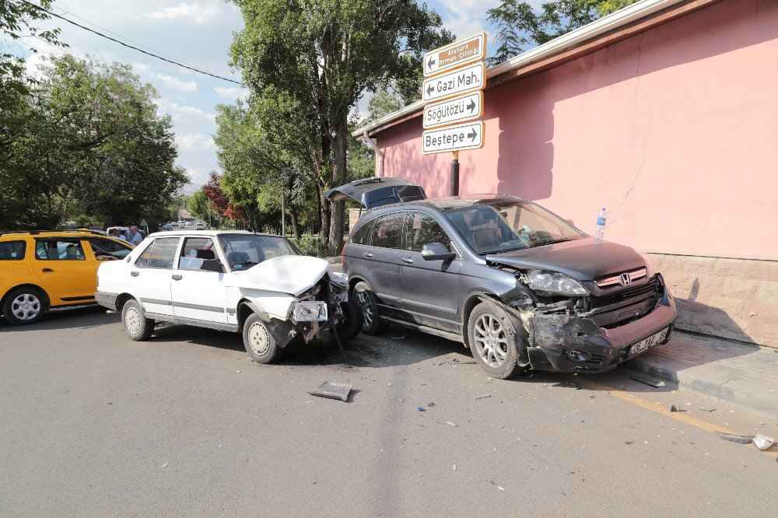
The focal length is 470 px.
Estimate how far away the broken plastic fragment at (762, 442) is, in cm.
332.6
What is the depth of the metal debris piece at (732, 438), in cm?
345.7
